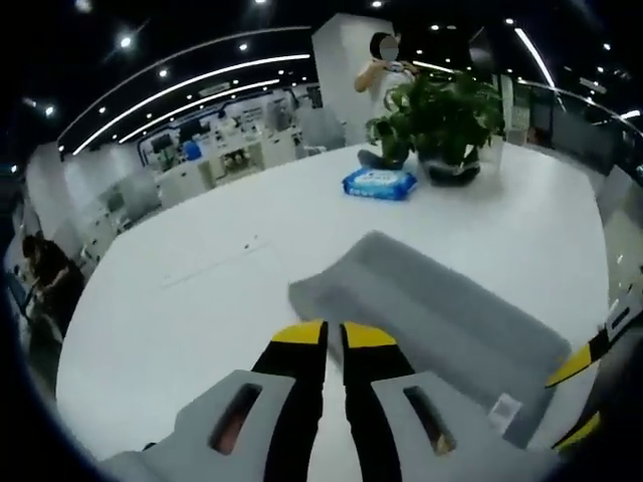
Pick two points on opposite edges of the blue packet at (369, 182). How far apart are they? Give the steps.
Real span ≈ 18.1 cm
Opposite edges: (343, 180), (414, 187)
Apparent span = √((414 − 343)² + (187 − 180)²) = 71 px
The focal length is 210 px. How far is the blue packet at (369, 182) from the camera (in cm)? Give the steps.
Distance from the camera = focal length × real span / apparent span = 210 × 18.1 / 71 = 53.5 cm
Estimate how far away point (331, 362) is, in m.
0.196
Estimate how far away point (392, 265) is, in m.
0.278
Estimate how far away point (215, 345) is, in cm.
22.3
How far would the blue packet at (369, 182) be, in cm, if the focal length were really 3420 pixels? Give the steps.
Distance from the camera = focal length × real span / apparent span = 3420 × 18.1 / 71 = 871.9 cm
